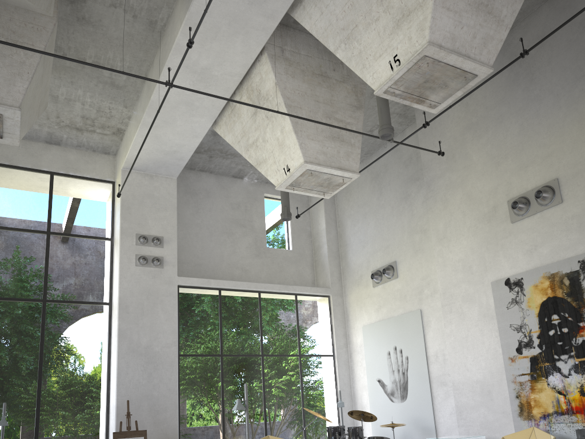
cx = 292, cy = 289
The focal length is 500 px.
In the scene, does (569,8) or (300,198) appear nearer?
(569,8)

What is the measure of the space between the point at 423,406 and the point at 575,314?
449 centimetres

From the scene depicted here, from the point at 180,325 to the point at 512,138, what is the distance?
2460cm

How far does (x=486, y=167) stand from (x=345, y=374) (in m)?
6.86

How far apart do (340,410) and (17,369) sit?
16002 mm

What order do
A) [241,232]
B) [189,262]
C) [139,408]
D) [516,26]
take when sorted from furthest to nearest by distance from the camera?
[241,232] > [189,262] > [139,408] > [516,26]

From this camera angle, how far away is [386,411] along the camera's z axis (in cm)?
1285

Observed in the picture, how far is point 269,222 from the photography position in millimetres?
40937

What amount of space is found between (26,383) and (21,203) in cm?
3948

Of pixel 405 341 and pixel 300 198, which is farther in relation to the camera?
pixel 300 198

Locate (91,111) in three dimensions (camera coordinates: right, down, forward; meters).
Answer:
(-4.59, -4.05, 11.44)

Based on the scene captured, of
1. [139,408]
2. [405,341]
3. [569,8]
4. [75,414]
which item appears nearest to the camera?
[569,8]

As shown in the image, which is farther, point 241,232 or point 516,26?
point 241,232

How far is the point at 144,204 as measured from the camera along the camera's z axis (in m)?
12.6

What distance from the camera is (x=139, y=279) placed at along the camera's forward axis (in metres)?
12.1

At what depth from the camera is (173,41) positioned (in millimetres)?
8546

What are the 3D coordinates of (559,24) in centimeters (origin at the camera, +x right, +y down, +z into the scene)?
(469, -465, 881)

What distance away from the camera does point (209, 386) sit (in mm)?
27268

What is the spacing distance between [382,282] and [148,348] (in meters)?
6.18

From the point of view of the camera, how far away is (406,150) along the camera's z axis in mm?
12862

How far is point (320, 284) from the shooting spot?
1527cm

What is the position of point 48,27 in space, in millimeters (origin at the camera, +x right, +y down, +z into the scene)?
(-3539, -3789, 7271)

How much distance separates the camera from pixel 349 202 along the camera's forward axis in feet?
49.1
